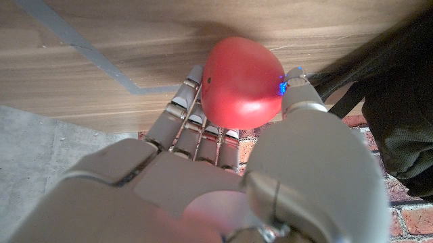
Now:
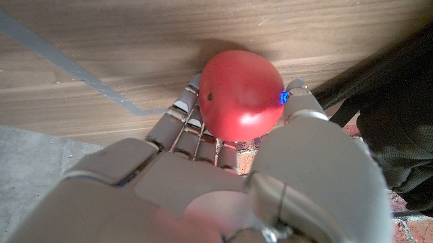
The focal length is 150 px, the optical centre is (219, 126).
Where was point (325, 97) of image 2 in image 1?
[334, 78]
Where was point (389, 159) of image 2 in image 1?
[397, 142]
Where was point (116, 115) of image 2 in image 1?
[111, 93]
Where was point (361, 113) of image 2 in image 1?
[366, 100]
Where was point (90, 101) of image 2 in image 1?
[82, 74]
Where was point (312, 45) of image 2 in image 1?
[330, 10]
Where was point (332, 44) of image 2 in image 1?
[352, 10]
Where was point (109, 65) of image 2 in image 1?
[102, 25]
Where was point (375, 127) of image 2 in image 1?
[384, 111]
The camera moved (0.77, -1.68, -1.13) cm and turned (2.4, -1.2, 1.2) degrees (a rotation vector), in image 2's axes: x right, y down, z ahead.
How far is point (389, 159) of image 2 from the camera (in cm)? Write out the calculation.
Match in image 1: (397, 142)
Lens distortion: small
Corrected for the turn = (397, 142) rotated by (-2.4, 1.2, -1.2) degrees = (406, 145)
Shift in x = 406 - 389 = 17 px
Pixels from centre = 406 - 219 = 187 px
Depth = (focal length * move right - pixels from centre * move ahead) / shift = (150 * 0.77 - 187 * (-1.13)) / 17 = (115.5 - (-211.31)) / 17 = 326.81 / 17 = 19.2 cm
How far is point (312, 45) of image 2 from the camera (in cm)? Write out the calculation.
Match in image 1: (330, 10)
Lens distortion: small, but non-square pixels can throw off triangulation
Depth by eye ~ 13.7 cm
